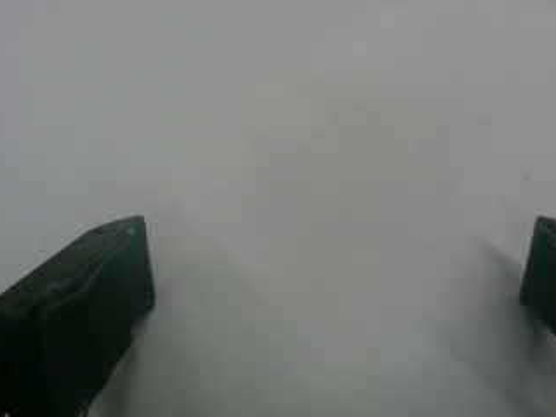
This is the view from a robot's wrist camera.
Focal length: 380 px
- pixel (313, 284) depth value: 10.3 cm
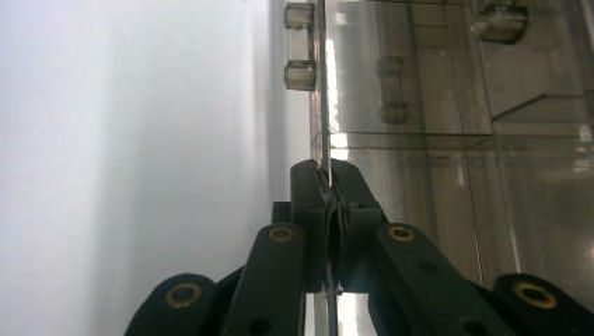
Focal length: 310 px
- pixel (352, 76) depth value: 17.2 cm
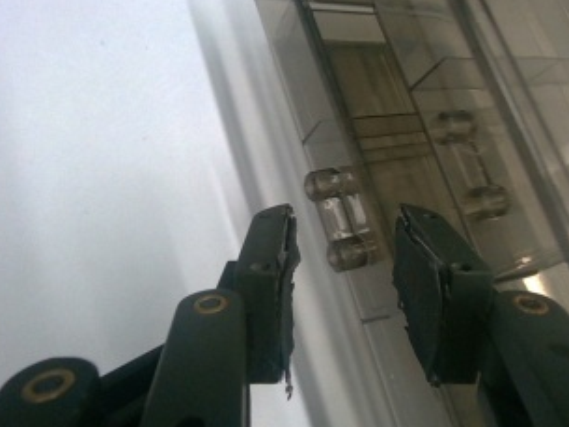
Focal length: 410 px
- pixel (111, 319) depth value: 15.6 cm
